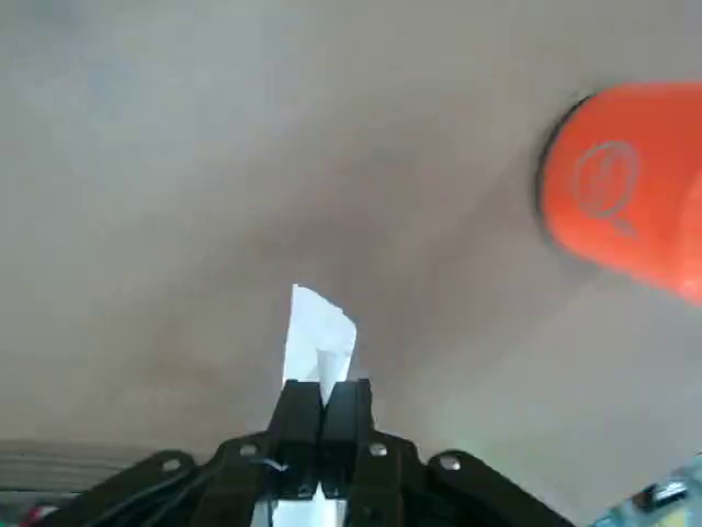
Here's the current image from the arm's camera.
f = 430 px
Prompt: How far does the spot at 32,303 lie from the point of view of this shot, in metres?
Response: 0.369

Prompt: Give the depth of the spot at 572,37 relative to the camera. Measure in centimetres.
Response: 40.3

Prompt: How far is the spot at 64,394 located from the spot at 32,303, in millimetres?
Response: 97

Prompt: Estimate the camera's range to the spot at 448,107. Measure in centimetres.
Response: 39.7

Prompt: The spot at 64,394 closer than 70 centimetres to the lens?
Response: Yes

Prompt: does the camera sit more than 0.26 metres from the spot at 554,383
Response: Yes

